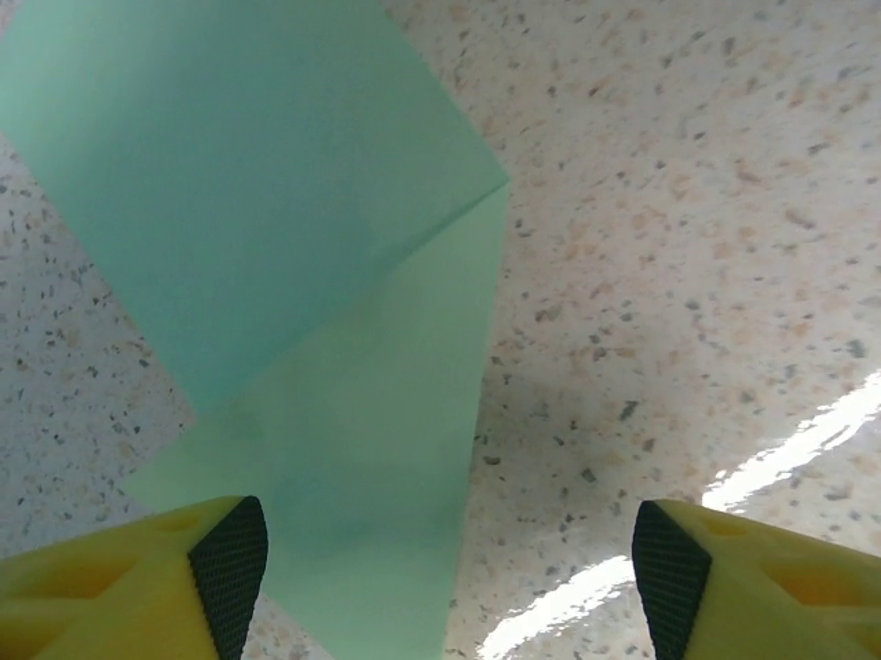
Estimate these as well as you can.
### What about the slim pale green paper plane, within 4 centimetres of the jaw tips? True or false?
False

